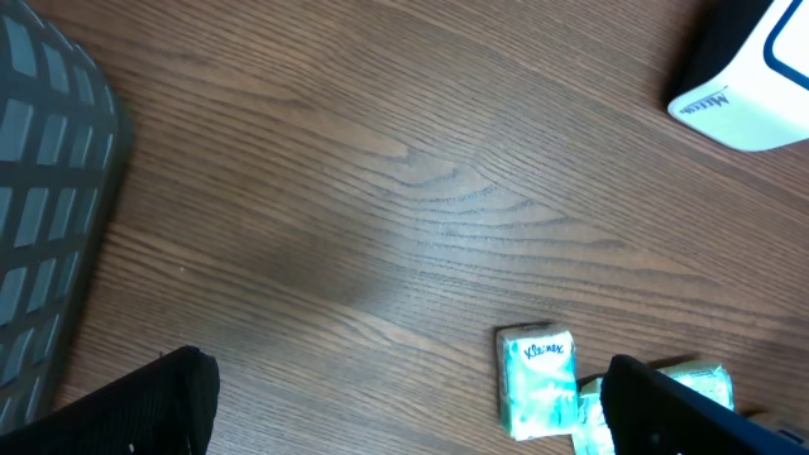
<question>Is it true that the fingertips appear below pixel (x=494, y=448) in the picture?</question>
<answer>No.</answer>
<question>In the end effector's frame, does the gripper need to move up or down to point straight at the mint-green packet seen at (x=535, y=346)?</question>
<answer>Go down.</answer>
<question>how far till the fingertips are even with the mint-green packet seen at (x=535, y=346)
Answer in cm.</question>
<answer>15 centimeters forward.</answer>
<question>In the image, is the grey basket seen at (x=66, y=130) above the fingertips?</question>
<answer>Yes.</answer>
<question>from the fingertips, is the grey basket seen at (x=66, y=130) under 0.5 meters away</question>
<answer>yes</answer>
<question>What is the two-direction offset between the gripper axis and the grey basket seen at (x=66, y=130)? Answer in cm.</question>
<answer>The gripper should go 15 centimeters left and 3 centimeters up.</answer>
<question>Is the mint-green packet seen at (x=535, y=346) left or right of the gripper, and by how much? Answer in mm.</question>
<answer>Probably 90 millimeters right.</answer>
